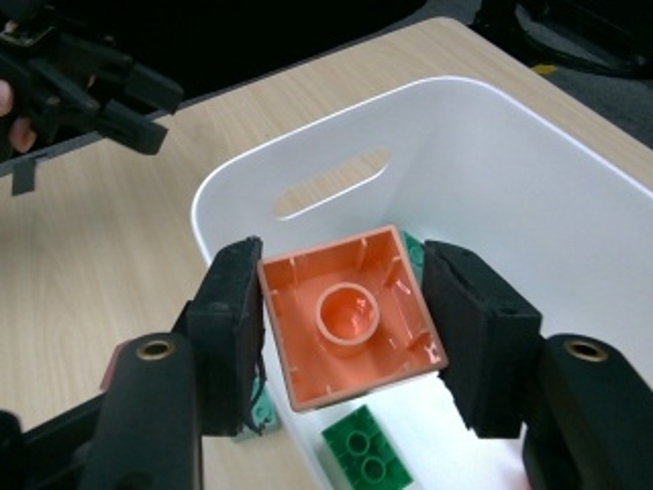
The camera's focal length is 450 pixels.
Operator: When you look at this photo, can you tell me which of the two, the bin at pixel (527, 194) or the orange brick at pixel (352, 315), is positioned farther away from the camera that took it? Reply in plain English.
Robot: Comparing how far the bin at pixel (527, 194) and the orange brick at pixel (352, 315) are from the camera, the farther is the bin.
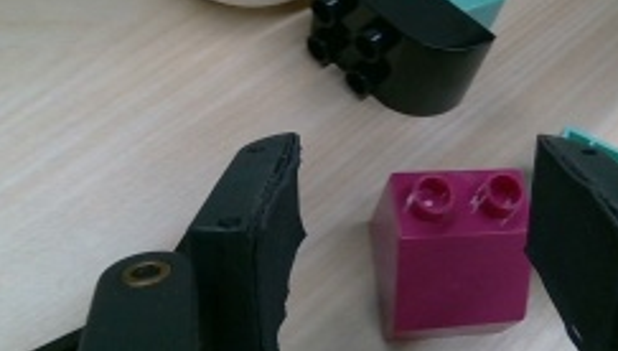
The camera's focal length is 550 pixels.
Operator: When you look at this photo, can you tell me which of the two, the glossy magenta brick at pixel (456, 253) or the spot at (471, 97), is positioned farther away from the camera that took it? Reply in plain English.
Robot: Comparing how far the glossy magenta brick at pixel (456, 253) and the spot at (471, 97) are from the camera, the farther is the spot at (471, 97).
